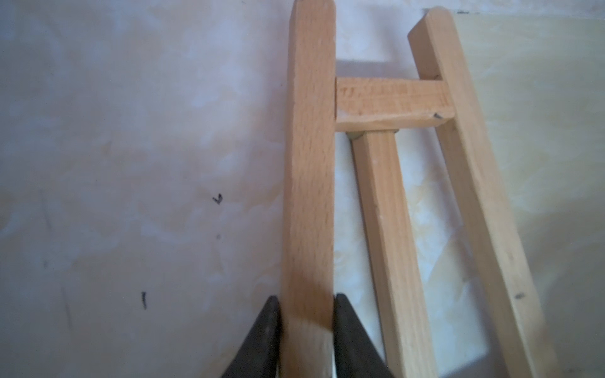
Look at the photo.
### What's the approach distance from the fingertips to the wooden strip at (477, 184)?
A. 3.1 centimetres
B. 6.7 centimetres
A.

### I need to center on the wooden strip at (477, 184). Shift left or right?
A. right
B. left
A.

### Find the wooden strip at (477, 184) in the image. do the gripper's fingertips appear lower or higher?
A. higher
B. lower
B.

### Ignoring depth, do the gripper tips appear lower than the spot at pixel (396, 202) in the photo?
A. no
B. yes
B.

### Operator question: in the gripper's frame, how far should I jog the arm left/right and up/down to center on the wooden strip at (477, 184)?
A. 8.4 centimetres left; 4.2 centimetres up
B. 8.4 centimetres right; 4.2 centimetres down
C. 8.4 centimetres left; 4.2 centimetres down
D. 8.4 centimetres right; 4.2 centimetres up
D.

